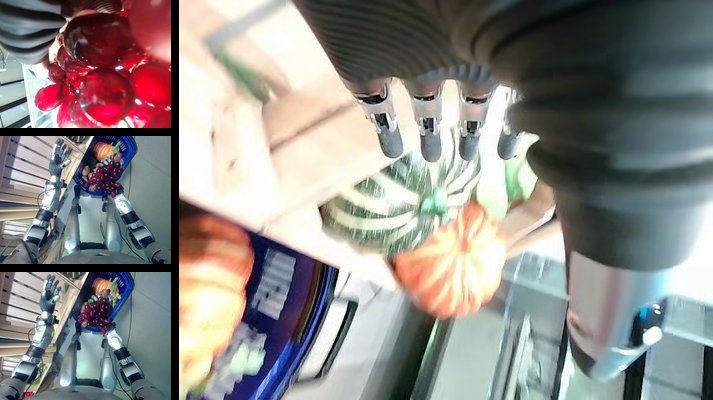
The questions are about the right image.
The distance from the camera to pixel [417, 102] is 0.122 metres.
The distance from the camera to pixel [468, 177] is 0.326 metres.
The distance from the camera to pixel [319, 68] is 0.259 metres.
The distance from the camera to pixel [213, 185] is 0.178 metres.
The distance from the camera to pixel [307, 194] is 0.209 metres.
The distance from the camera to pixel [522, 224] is 0.601 metres.
